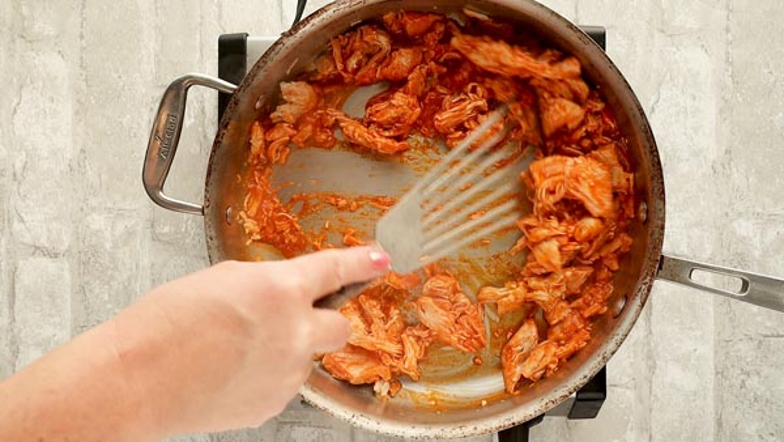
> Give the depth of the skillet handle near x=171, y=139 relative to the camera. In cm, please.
73.3 cm, roughly.
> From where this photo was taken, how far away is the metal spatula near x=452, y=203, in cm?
The depth is 76.8 cm.
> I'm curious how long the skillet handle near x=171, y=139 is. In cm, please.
That's around 8.7 cm.
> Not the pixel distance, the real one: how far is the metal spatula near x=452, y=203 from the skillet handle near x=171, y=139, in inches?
About 7.6 in, straight-line.
